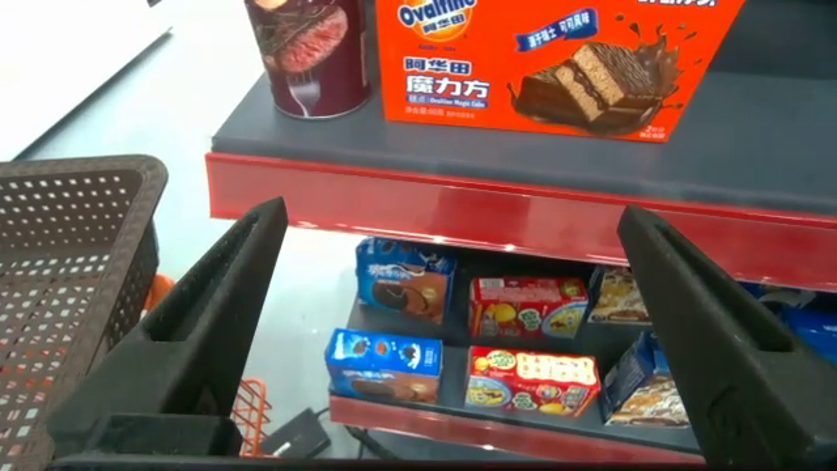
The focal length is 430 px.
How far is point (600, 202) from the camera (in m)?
0.231
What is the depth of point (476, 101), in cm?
24.9
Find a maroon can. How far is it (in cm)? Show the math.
Pixel: (309, 32)
Edge pixels: (263, 60), (364, 54)
Size in the image = sqrt((364 - 263)^2 + (60 - 54)^2) = 101 px
Physical size: about 6.0 cm
Distance = focal length * physical size / size in the image = 430 * 6.0 / 101 = 25.5 cm
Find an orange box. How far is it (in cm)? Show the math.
Pixel: (577, 67)
Edge pixels: (382, 71), (704, 71)
Size in the image = 704 - 382 = 322 px
Physical size: about 16.9 cm
Distance = focal length * physical size / size in the image = 430 * 16.9 / 322 = 22.6 cm
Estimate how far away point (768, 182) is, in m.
0.232
